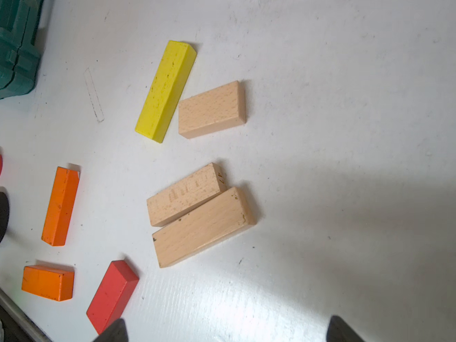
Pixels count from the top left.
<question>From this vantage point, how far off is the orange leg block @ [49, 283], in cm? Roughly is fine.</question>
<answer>Roughly 27 cm</answer>
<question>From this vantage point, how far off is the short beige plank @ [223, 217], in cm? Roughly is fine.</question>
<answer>Roughly 17 cm</answer>
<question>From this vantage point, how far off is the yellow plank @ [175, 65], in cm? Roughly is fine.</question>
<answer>Roughly 22 cm</answer>
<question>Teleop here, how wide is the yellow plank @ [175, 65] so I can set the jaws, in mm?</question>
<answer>Roughly 31 mm</answer>
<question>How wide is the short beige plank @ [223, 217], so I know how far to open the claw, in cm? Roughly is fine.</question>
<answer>Roughly 3 cm</answer>
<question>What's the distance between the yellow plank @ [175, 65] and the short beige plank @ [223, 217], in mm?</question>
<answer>Roughly 147 mm</answer>
